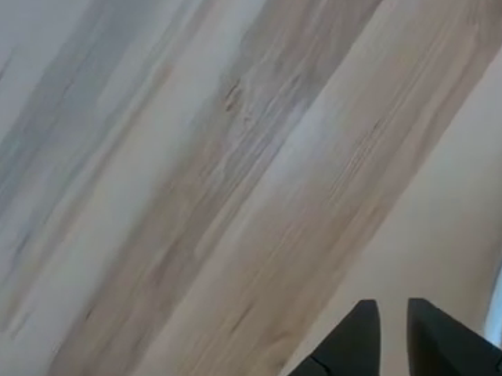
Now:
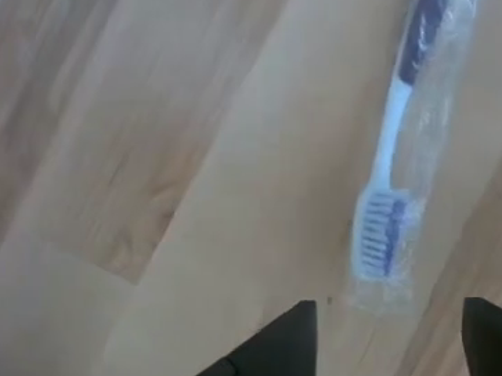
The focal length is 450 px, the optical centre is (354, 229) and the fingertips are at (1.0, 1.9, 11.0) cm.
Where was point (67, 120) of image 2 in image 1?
[208, 266]
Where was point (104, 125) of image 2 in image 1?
[237, 274]
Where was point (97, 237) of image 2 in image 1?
out of view
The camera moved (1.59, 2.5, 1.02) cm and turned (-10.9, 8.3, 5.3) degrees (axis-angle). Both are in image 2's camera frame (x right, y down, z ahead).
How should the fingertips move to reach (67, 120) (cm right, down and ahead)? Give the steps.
Same point in image 1: (208, 266)
Lens distortion: small
Corrected for the turn = (208, 266) rotated by (10.9, -8.3, -5.3) degrees = (132, 197)
Disparity in y = 197 - 120 = 77 px
Pixels from centre = 197 - 229 = -32 px
Depth = (focal length × move down - pixels from centre × move ahead) / disparity = (450 × 2.5 - (-32) × 1.02) / 77 = (1125 - (-32.64)) / 77 = 1157.64 / 77 = 15.0 cm
Right of the camera = (x - centre x) × depth / focal length = (67 - 354) × 15.0 / 450 = -9.6 cm
Down from the camera = (y - centre y) × depth / focal length = (120 - 229) × 15.0 / 450 = -3.6 cm
From the fingertips = (right, down, depth) - fingertips = (-9.6, -3.6, 15.0) - (1.0, 1.9, 11.0) = (-10.6, -5.5, 4.0) cm
Between the fingers? no
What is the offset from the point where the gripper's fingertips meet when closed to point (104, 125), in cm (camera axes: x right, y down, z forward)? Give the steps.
Same point in image 1: (237, 274)
Lens distortion: small
Corrected for the turn = (237, 274) rotated by (10.9, -8.3, -5.3) degrees = (166, 202)
Disparity in y = 202 - 125 = 77 px
Pixels from centre = 202 - 229 = -27 px
Depth = (focal length × move down - pixels from centre × move ahead) / disparity = (450 × 2.5 - (-27) × 1.02) / 77 = (1125 - (-27.54)) / 77 = 1152.54 / 77 = 15.0 cm
Right of the camera = (x - centre x) × depth / focal length = (104 - 354) × 15.0 / 450 = -8.3 cm
Down from the camera = (y - centre y) × depth / focal length = (125 - 229) × 15.0 / 450 = -3.5 cm
From the fingertips = (right, down, depth) - fingertips = (-8.3, -3.5, 15.0) - (1.0, 1.9, 11.0) = (-9.3, -5.4, 4.0) cm
Between the fingers? no
